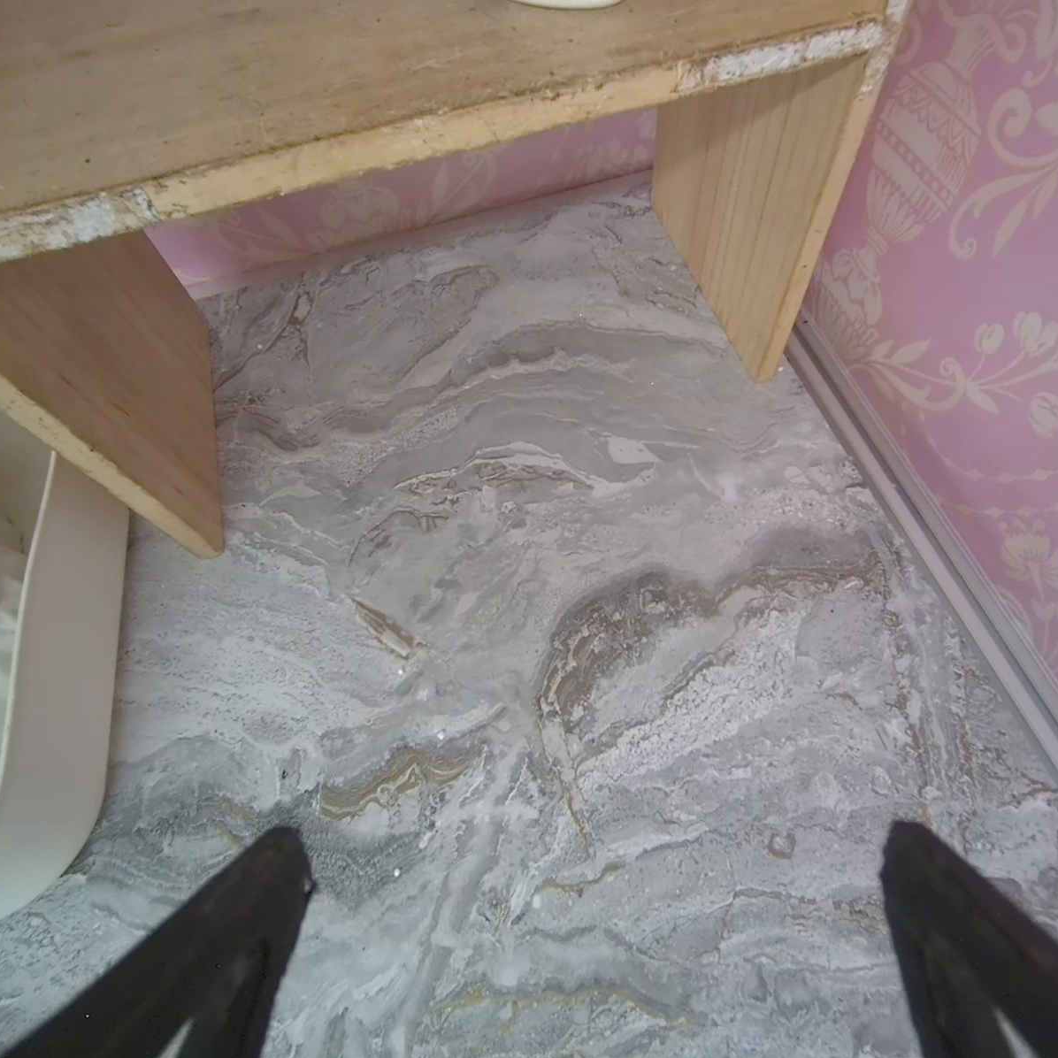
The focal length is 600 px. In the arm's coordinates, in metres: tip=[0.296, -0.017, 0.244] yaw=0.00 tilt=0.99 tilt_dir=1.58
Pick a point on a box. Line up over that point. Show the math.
Box: at (57, 688)
Going straight down, the gripper lands at: (594, 885)
Offset right in the picture ≈ -0.259 m
Offset up in the picture ≈ 0.074 m
Picture right, in the arm's axes = (cos(yaw), sin(yaw)) = (cos(0.00), sin(0.00)) = (1.000, 0.000)
Picture up, in the arm's axes = (-sin(yaw), cos(yaw)) = (0.000, 1.000)
Move = offset right × picture right + offset up × picture up = -0.259 × (1.000, 0.000) + 0.074 × (0.000, 1.000) = (-0.259, 0.074) m
Target = tip + move = (0.296, -0.017) + (-0.259, 0.074) = (0.037, 0.057) m
Distance to move = √((-0.259)² + 0.074²) = 0.269 m
Lined up to begin with (within 0.02 m)? 0.269 ≥ 0.02, so no
